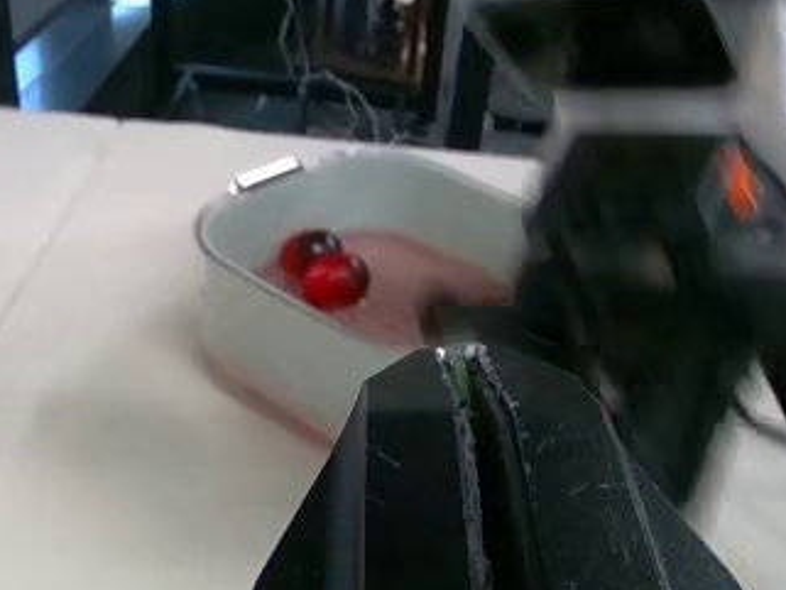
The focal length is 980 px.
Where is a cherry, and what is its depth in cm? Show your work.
Location: (319, 243)
Opposite edges: (281, 266), (333, 233)
Size in pixels = sqrt((333 - 281)^2 + (266 - 233)^2) = 62 px
Real size: about 2.9 cm
Distance from the camera = focal length * real size / size in pixels = 980 * 2.9 / 62 = 45.8 cm
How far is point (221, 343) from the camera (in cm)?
42.7
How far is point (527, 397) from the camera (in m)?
0.078
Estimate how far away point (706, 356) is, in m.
0.185
